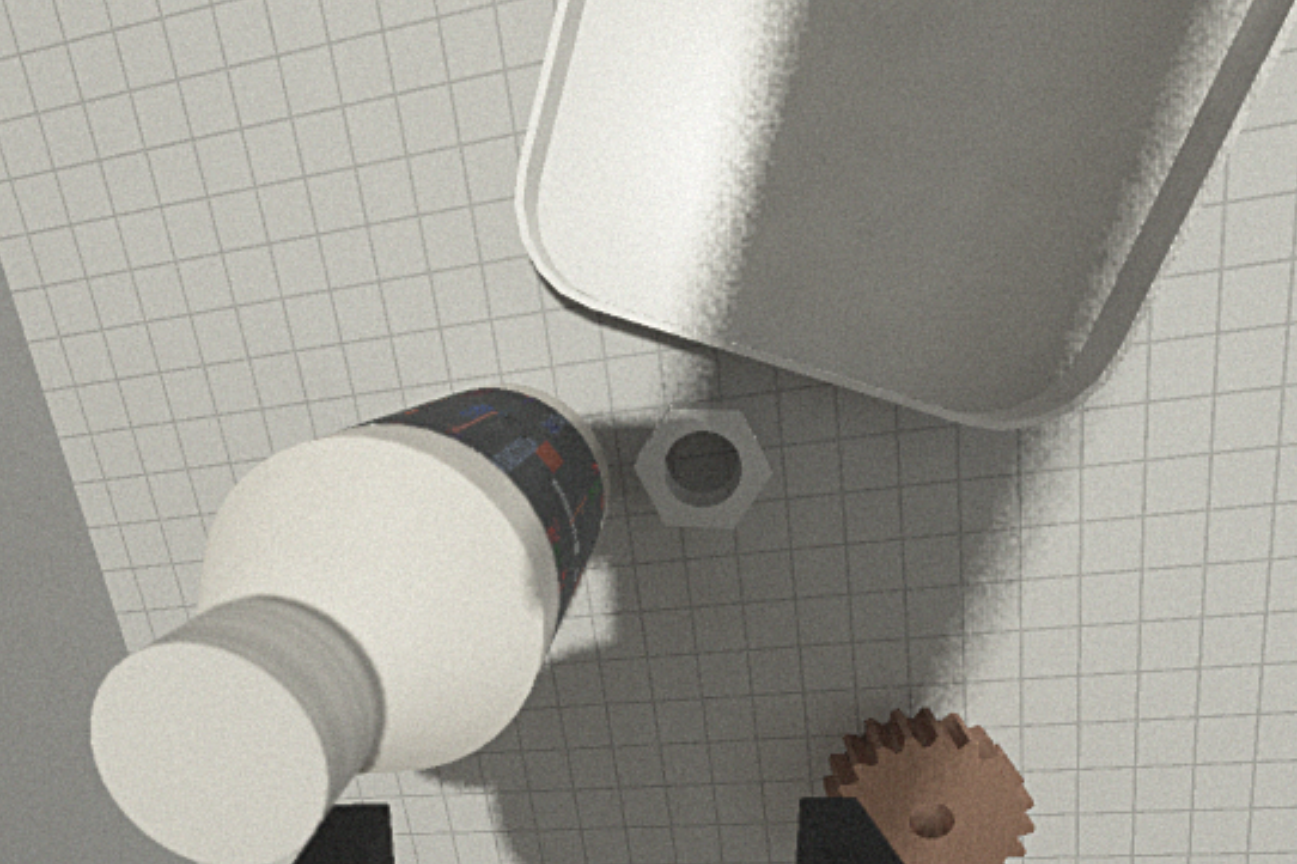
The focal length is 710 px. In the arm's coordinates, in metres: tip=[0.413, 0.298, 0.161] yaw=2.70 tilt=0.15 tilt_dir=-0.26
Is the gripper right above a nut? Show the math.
Nut: pixel (714, 501)
Spot straight below the gripper: (642, 598)
Error right in the picture ≈ 0.020 m
Error up in the picture ≈ 0.035 m
Picture right, in the arm's axes = (cos(yaw), sin(yaw)) = (cos(2.70), sin(2.70)) = (-0.904, 0.427)
Picture up, in the arm's axes = (-sin(yaw), cos(yaw)) = (-0.427, -0.904)
Move = error right × picture right + error up × picture up = 0.020 × (-0.904, 0.427) + 0.035 × (-0.427, -0.904) = (-0.033, -0.023) m
Target = tip + move = (0.413, 0.298) + (-0.033, -0.023) = (0.380, 0.275) m
Length of the move = √((-0.033)² + (-0.023)²) = 0.040 m
Lined up (within 0.02 m)? 0.040 ≥ 0.02, so no
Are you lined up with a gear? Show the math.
Gear: pixel (944, 774)
Spot straight below the gripper: (642, 598)
Error right in the picture ≈ 0.088 m
Error up in the picture ≈ -0.044 m
Picture right, in the arm's axes = (cos(yaw), sin(yaw)) = (cos(2.70), sin(2.70)) = (-0.904, 0.427)
Picture up, in the arm's axes = (-sin(yaw), cos(yaw)) = (-0.427, -0.904)
Move = error right × picture right + error up × picture up = 0.088 × (-0.904, 0.427) + (-0.044) × (-0.427, -0.904) = (-0.061, 0.077) m
Target = tip + move = (0.413, 0.298) + (-0.061, 0.077) = (0.352, 0.375) m
Length of the move = √((-0.061)² + 0.077²) = 0.098 m
Lined up (within 0.02 m)? 0.098 ≥ 0.02, so no
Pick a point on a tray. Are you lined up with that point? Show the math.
Tray: pixel (900, 140)
Spot straight below the gripper: (642, 598)
Error right in the picture ≈ 0.063 m
Error up in the picture ≈ 0.126 m
Picture right, in the arm's axes = (cos(yaw), sin(yaw)) = (cos(2.70), sin(2.70)) = (-0.904, 0.427)
Picture up, in the arm's axes = (-sin(yaw), cos(yaw)) = (-0.427, -0.904)
Move = error right × picture right + error up × picture up = 0.063 × (-0.904, 0.427) + 0.126 × (-0.427, -0.904) = (-0.111, -0.087) m
Target = tip + move = (0.413, 0.298) + (-0.111, -0.087) = (0.302, 0.211) m
Length of the move = √((-0.111)² + (-0.087)²) = 0.141 m
Lined up (within 0.02 m)? 0.141 ≥ 0.02, so no
